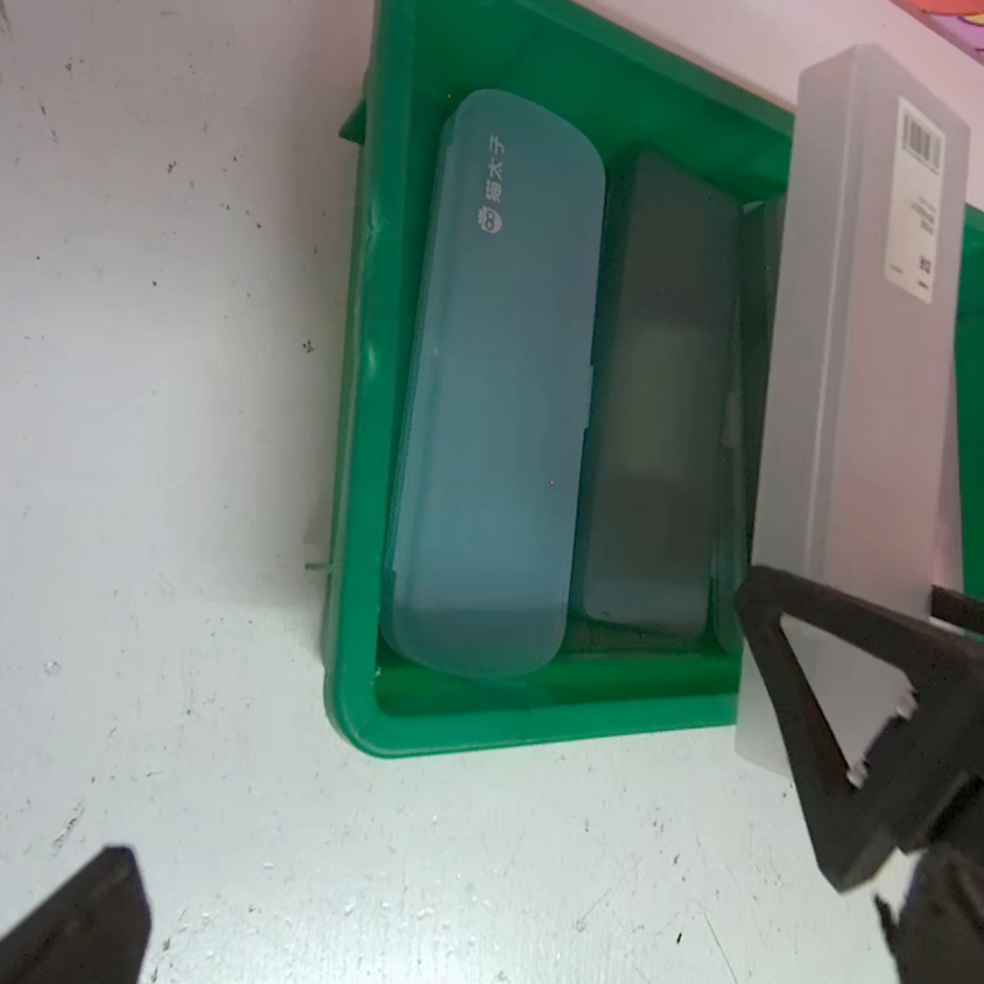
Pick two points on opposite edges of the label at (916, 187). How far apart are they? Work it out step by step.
Real span ≈ 5.6 cm
Edges: (908, 291), (923, 115)
Apparent span = √((923 - 908)² + (291 - 115)²) = 177 px
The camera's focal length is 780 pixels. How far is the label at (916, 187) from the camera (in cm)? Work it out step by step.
Distance from the camera = focal length × real span / apparent span = 780 × 5.6 / 177 = 24.7 cm
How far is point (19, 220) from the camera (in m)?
0.240
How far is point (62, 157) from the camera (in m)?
0.248
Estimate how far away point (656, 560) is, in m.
0.328
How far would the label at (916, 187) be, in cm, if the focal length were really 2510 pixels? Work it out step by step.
Distance from the camera = focal length × real span / apparent span = 2510 × 5.6 / 177 = 79.4 cm
